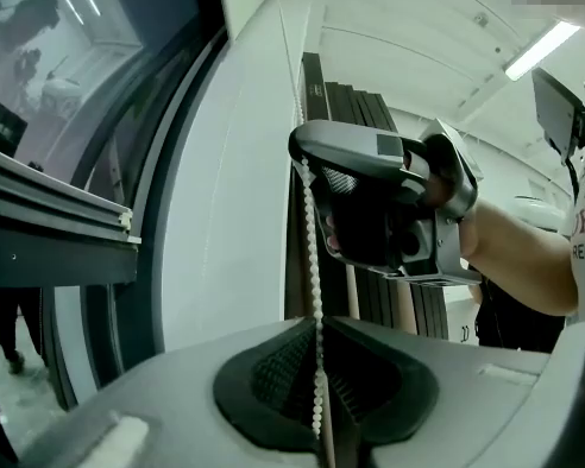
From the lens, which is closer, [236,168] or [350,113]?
[236,168]

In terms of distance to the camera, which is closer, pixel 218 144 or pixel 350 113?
pixel 218 144

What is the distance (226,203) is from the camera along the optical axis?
348 millimetres

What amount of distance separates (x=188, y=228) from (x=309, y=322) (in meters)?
0.332

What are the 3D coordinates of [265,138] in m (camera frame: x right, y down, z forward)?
(-0.063, -0.212, 0.371)

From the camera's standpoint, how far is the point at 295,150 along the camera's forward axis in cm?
11.7

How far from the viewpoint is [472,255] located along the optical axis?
12.1 centimetres

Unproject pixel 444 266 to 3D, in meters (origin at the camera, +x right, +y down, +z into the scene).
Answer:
(0.101, 0.023, 0.095)

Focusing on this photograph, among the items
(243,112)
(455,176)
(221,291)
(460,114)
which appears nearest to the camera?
(455,176)

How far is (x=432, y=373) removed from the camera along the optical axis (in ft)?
0.129

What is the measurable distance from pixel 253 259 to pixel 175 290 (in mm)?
174

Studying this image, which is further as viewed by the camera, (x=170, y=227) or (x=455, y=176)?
(x=170, y=227)

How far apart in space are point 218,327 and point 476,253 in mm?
402

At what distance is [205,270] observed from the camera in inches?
12.93

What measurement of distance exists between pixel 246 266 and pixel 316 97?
1.645 ft

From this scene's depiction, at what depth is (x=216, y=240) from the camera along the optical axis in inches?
13.27

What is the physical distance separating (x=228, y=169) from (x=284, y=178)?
0.120m

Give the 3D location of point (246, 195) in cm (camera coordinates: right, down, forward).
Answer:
(-9.1, -7.6, 35.0)

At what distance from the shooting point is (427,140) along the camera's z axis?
11.1cm

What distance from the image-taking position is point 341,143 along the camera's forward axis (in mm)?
106

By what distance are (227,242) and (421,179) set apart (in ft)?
1.050

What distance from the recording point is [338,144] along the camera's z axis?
106 mm

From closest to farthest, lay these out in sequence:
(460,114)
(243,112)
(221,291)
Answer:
(221,291) → (243,112) → (460,114)
